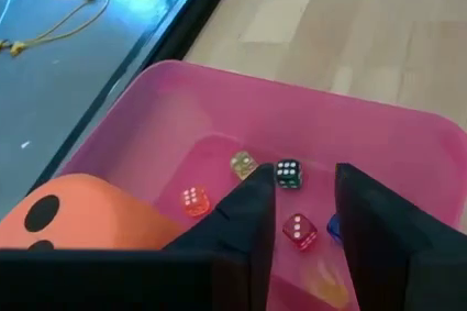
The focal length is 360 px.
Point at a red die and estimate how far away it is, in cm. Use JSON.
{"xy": [300, 230], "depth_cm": 20.1}
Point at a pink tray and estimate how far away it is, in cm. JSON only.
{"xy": [195, 113], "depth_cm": 25.1}
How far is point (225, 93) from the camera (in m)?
0.229
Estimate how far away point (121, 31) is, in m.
2.073
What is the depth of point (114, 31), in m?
2.092
